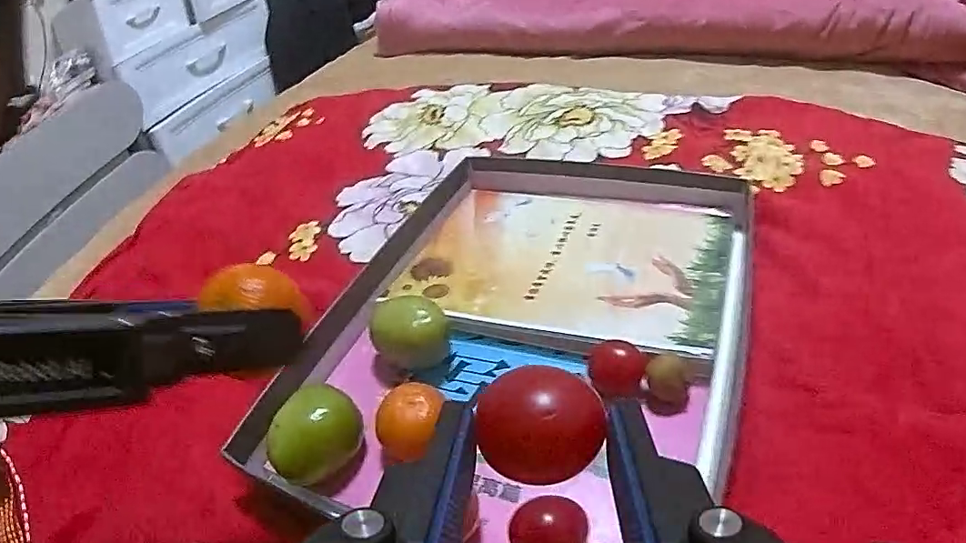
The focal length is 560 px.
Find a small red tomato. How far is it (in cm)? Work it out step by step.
Location: (618, 366)
Endpoints: (588, 368), (645, 368)
Apparent size = 645 - 588 = 57 px
True size ≈ 2.8 cm
Depth = focal length · true size / apparent size = 560 · 2.8 / 57 = 27.5 cm
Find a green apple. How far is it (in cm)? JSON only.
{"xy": [315, 431], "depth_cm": 23.9}
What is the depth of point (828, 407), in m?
0.249
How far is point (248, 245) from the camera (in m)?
0.423
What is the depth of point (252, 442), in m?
0.253
